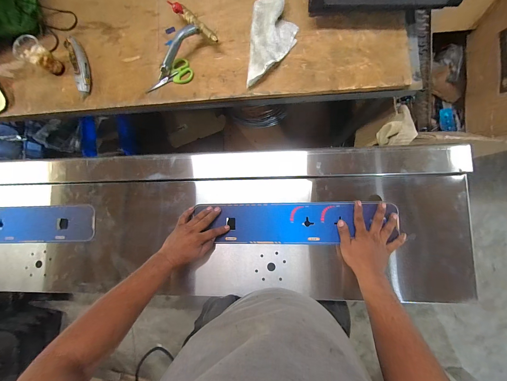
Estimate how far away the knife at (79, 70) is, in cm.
57.1
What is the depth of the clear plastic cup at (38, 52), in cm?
55.3
